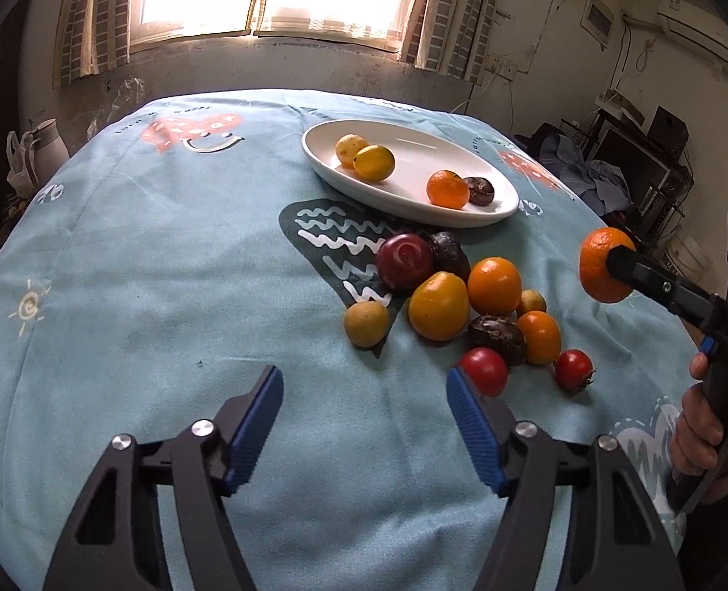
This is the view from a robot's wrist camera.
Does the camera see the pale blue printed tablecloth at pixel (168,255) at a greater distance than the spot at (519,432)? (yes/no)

yes

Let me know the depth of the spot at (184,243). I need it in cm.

roughly 18.7 cm

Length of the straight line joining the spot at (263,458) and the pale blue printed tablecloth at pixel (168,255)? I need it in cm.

roughly 14.9 cm

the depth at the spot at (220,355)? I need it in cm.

roughly 14.4 cm

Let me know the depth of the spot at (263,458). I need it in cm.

roughly 11.7 cm

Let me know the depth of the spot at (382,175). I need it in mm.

roughly 284 mm

